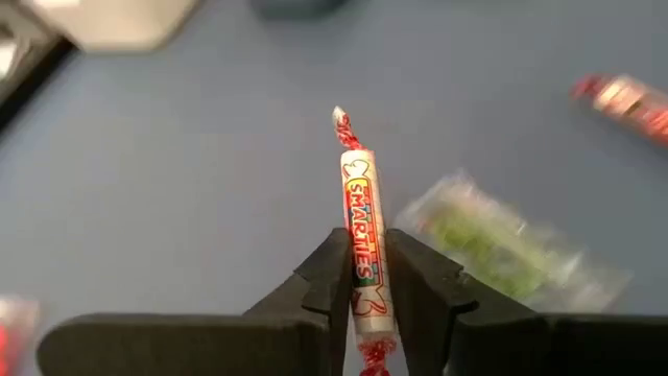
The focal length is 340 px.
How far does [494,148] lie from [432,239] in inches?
2.09

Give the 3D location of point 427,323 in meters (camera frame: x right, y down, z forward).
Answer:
(0.019, 0.027, 0.069)

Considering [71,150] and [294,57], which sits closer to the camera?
[294,57]

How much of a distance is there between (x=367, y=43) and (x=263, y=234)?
5.31 inches

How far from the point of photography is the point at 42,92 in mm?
314

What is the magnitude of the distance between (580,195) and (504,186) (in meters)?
0.027

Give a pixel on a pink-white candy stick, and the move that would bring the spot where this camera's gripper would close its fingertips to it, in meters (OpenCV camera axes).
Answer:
(359, 209), offset (-0.003, -0.013, -0.002)

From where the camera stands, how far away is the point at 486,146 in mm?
150

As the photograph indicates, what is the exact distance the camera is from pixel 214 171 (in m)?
0.193

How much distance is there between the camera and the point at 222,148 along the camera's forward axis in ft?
0.659

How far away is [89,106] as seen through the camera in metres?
0.275

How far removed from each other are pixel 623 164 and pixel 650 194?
14mm

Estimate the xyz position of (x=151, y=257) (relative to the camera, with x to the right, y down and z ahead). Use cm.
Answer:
(-9.6, 3.5, 17.5)

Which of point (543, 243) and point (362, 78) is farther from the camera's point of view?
point (362, 78)

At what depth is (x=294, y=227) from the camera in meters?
0.159

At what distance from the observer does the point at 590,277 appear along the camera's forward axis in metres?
0.114

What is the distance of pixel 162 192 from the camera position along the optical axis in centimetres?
19.7

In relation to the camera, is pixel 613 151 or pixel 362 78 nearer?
pixel 613 151
